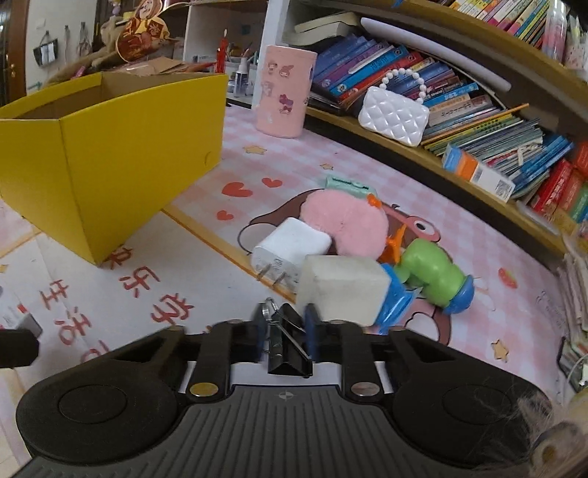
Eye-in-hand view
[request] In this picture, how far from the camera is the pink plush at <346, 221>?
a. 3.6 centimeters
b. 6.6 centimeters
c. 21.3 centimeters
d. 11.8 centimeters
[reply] c.
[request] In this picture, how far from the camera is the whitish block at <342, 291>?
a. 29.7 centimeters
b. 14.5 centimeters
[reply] b.
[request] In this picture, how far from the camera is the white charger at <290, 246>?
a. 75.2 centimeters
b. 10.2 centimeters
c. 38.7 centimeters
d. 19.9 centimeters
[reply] d.
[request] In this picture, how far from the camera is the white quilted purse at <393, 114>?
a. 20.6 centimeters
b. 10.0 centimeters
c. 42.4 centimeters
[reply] c.
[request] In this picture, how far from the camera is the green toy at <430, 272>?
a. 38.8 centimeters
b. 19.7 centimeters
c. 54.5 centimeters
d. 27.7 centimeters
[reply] b.
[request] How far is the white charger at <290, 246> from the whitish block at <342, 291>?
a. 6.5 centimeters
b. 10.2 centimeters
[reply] a.
